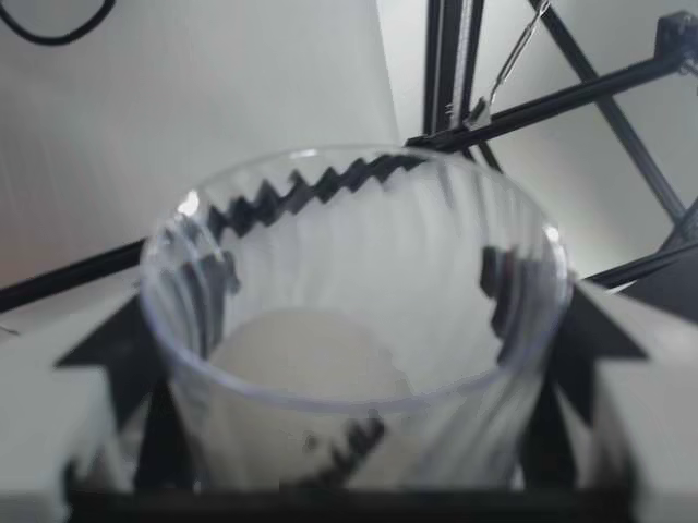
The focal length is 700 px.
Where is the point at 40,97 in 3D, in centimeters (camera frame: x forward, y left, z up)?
(76.6, 33.7, 19.2)

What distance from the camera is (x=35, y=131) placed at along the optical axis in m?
0.784

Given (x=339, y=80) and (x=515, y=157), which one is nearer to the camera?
(x=339, y=80)

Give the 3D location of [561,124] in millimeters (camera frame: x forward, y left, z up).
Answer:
(2440, -756, 516)

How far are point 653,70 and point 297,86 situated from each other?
1.406 ft

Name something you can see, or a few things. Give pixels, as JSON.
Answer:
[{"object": "glass", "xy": [360, 274]}]

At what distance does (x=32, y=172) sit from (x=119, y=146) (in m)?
0.110

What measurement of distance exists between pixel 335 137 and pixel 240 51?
13.6cm

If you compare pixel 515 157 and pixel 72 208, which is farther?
pixel 515 157

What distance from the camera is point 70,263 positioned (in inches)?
32.79

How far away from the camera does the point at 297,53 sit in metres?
0.731

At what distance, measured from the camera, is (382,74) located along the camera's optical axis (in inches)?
29.69

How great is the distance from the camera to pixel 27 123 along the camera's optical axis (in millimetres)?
779

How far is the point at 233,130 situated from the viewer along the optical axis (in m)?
0.763

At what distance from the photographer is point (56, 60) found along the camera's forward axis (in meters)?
0.741

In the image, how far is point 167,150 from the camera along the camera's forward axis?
78.4cm

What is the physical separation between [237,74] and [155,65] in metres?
0.086
